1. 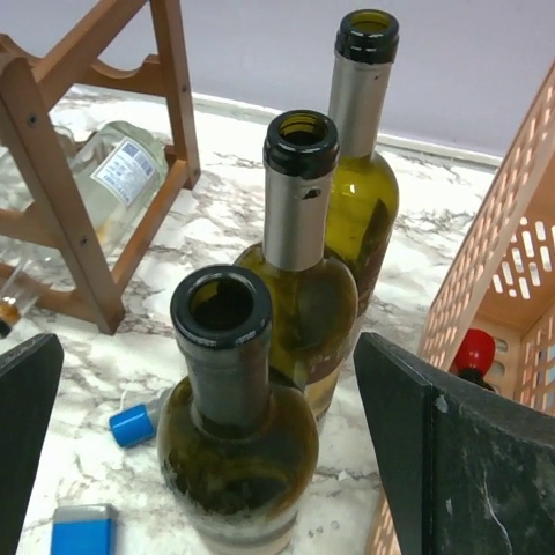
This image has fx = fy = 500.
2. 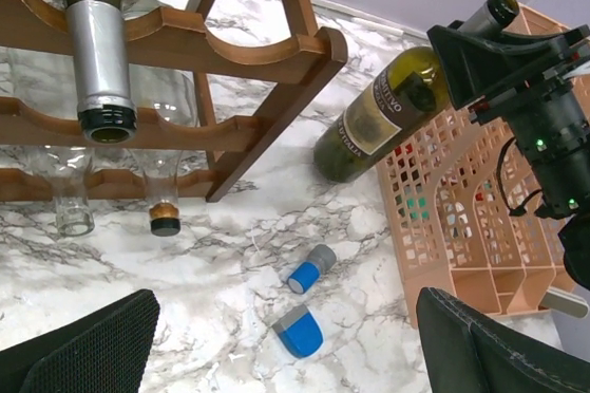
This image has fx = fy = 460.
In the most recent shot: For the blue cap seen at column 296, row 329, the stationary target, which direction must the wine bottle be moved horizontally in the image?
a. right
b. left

b

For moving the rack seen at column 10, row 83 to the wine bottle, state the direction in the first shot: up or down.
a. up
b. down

b

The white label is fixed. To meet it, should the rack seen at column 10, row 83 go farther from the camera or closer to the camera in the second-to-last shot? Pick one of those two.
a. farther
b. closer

a

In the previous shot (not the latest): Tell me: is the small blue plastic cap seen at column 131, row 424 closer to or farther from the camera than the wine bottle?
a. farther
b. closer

a

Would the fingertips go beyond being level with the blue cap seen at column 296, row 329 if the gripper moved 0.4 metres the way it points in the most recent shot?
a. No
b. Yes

b

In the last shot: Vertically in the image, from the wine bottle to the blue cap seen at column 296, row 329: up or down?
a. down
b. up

a

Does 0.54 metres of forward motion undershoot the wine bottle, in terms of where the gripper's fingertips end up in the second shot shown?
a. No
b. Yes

a

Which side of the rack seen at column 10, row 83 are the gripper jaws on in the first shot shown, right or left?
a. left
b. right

b

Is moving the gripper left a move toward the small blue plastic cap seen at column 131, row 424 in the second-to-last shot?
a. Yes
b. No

a

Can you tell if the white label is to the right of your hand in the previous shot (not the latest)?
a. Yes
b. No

b

